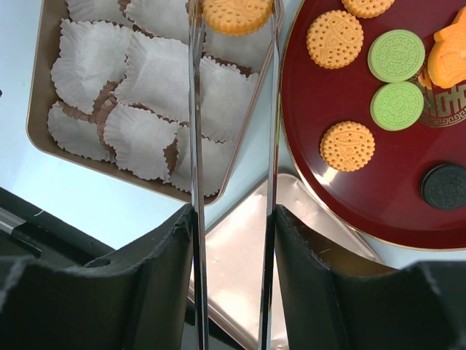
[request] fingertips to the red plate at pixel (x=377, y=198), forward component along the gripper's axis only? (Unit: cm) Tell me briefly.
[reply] Approximately 8.2 centimeters.
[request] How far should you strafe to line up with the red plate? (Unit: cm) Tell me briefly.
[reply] Probably 14.4 centimeters to the right.
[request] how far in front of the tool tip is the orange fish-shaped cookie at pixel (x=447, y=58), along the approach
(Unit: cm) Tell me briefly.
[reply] 14.2 centimeters from the fingertips.
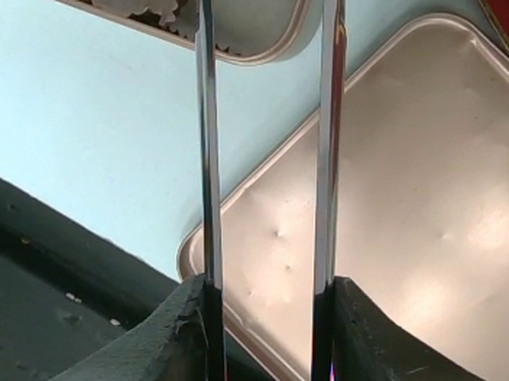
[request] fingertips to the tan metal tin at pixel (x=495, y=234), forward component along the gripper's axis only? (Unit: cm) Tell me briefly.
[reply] Approximately 8.4 centimeters.
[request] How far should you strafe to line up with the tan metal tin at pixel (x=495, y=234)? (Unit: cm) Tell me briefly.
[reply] Probably 10.6 centimeters to the right.
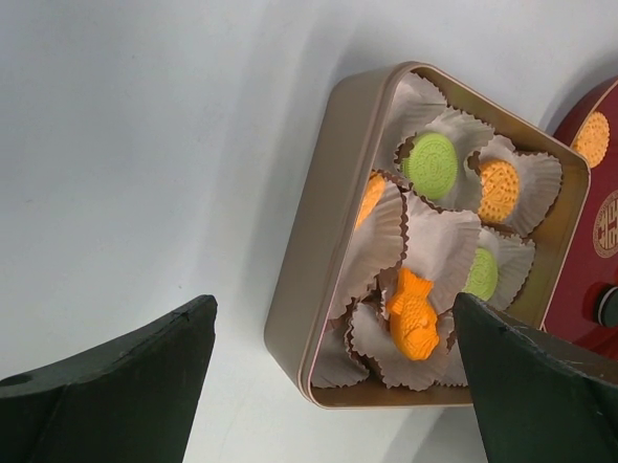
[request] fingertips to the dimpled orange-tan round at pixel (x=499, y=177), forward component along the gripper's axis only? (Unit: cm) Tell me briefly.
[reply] Approximately 15.1 centimeters.
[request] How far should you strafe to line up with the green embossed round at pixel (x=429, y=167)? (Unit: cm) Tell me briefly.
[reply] Probably 6.2 centimeters to the right.
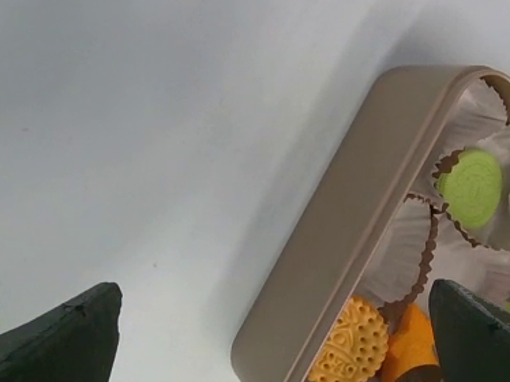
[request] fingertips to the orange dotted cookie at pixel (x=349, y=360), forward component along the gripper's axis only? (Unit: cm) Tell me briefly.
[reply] Approximately 3.3 centimeters.
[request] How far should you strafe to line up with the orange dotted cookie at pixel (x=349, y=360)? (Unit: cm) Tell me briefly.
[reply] Probably 3.6 centimeters to the right.
